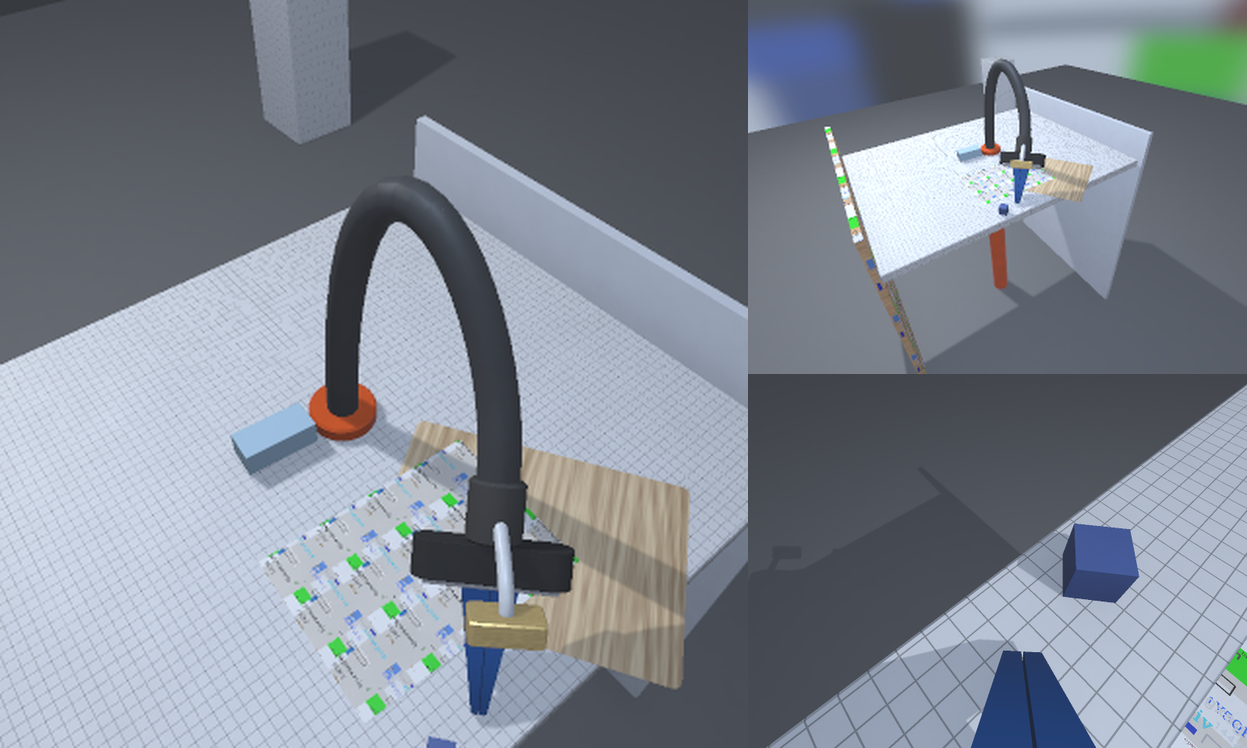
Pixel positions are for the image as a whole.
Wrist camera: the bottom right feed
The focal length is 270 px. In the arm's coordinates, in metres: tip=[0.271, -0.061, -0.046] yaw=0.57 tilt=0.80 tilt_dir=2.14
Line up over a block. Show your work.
Block: at (1098, 563)
Where the gripper would land if lowered straight down: (1020, 665)
Error right in the image ~ 0.031 m
Error up in the image ~ 0.037 m
Image right, in the arm's axes = (cos(yaw), sin(yaw)) = (cos(0.57), sin(0.57)) = (0.842, 0.540)
Image up, in the arm's axes = (-sin(yaw), cos(yaw)) = (-0.540, 0.842)
Move = error right * image right + error up * image up = 0.031 * (0.842, 0.540) + 0.037 * (-0.540, 0.842) = (0.006, 0.048) m
New position = tip + move = (0.271, -0.061) + (0.006, 0.048) = (0.277, -0.013) m
Distance to move = sqrt(0.006**2 + 0.048**2) = 0.048 m
Lined up already (within 0.02 m)? 0.048 >= 0.02, so no
